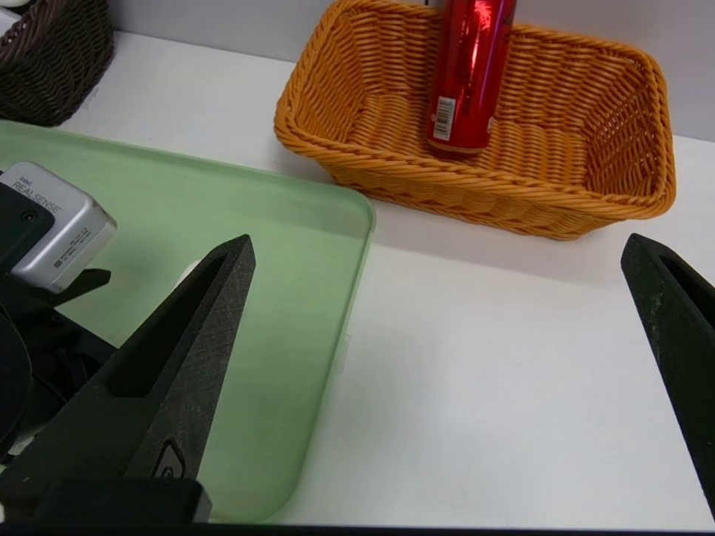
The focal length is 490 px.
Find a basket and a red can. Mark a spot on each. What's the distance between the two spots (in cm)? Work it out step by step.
Basket: pixel (571, 173), depth ~ 44.5 cm
Red can: pixel (468, 132), depth ~ 41.0 cm
Gap in the image plane ~ 10.4 cm
Depth gap = 44.5 - 41.0 = 3.5 cm
Straight-line distance = sqrt(gap in the image plane**2 + depth gap**2) = sqrt(10.4**2 + 3.5**2) = 11.0 cm
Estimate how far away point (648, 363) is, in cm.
36.6
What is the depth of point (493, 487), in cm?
31.3
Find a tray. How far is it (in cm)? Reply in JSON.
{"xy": [184, 202], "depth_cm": 41.5}
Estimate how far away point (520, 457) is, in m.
0.324
